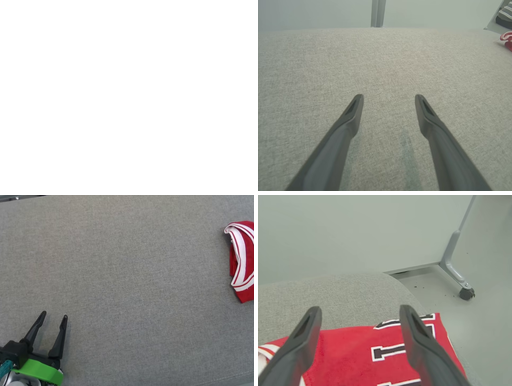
> What is the true 3D distance from the surface at [264, 213] to the pale wheeled partition seen at [336, 212] in metres?
Approx. 0.198 metres.
> Compute the norm of the vector from the surface at [388, 198] to the surface at [406, 297]. In metres, please.
Approx. 0.385 metres.
> The surface at [265, 307] and the surface at [272, 195]: distance in metres?
Approx. 0.333 metres.
> Report the depth value at the pale wheeled partition seen at [336, 212]. In metres, please.
Approx. 0.567 metres.
